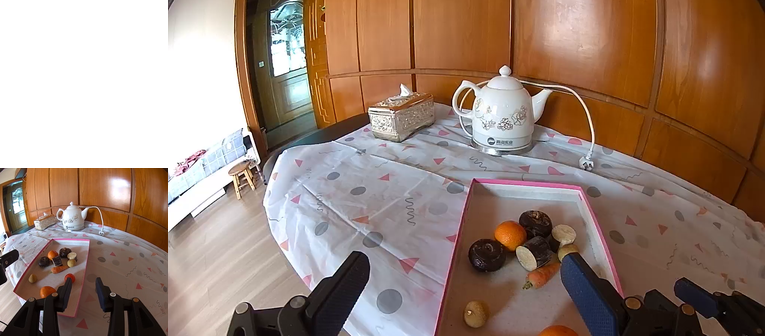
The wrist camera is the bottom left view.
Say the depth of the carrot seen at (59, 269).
22.7 centimeters.

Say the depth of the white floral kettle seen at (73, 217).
44.7 centimeters.

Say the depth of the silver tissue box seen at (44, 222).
56.4 centimeters.

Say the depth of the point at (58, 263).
23.3 centimeters.

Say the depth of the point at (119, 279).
21.7 centimeters.

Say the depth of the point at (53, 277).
21.6 centimeters.

